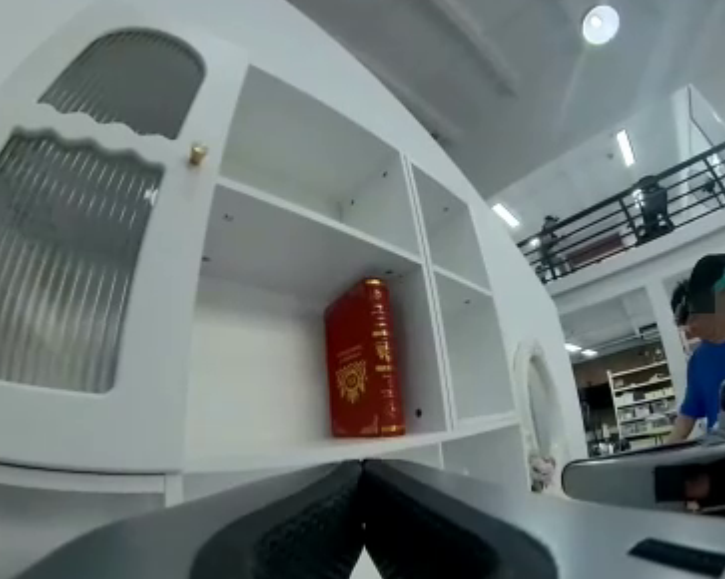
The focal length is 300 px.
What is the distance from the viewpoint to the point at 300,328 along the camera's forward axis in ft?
2.00

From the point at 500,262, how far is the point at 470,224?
0.99 metres

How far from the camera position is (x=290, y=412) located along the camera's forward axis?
52.4cm

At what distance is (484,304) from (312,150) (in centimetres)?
57.1

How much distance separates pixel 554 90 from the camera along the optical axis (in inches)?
162.13

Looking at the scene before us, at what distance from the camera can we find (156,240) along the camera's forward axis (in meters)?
0.26

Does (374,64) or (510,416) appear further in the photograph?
(374,64)

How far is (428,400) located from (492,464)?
35.1 cm

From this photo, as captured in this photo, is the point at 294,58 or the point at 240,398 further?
the point at 294,58

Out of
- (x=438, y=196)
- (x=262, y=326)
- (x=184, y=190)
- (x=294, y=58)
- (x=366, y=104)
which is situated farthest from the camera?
(x=366, y=104)

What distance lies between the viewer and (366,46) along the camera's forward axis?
3.95m

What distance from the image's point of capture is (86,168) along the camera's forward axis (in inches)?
9.20

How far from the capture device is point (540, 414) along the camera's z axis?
52.77 inches

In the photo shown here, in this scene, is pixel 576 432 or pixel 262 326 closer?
pixel 262 326

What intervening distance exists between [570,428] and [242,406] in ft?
6.97

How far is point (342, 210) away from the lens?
2.741 feet

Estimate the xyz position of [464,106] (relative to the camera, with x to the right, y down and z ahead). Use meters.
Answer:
(1.789, -3.246, 4.846)

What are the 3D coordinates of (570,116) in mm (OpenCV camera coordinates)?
(3519, -3012, 4286)

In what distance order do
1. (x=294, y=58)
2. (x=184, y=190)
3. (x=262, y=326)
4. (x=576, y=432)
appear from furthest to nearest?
(x=576, y=432), (x=294, y=58), (x=262, y=326), (x=184, y=190)

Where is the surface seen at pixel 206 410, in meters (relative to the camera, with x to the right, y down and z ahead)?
(-0.254, 0.194, 0.431)

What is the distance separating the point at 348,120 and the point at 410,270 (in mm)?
353

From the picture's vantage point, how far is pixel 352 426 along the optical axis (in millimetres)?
501

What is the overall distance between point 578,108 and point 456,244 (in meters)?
5.49
